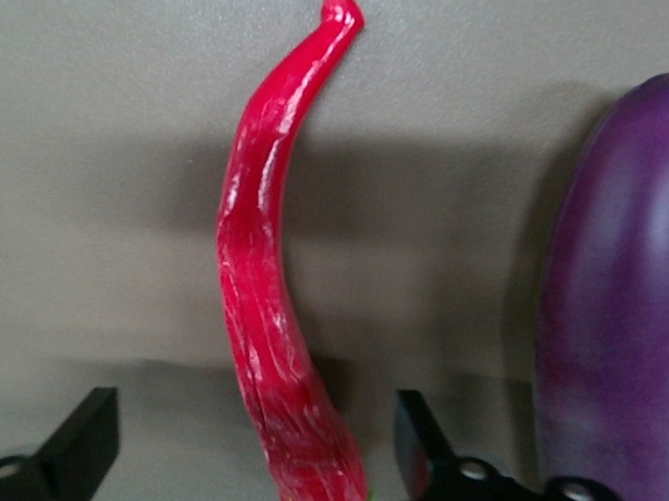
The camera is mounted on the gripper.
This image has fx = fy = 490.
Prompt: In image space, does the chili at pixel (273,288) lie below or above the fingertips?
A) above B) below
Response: A

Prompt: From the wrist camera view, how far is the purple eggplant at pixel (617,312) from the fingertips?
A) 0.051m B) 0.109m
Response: B

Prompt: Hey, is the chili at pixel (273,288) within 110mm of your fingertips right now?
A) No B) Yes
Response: B

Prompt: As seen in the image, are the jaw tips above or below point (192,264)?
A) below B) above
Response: A

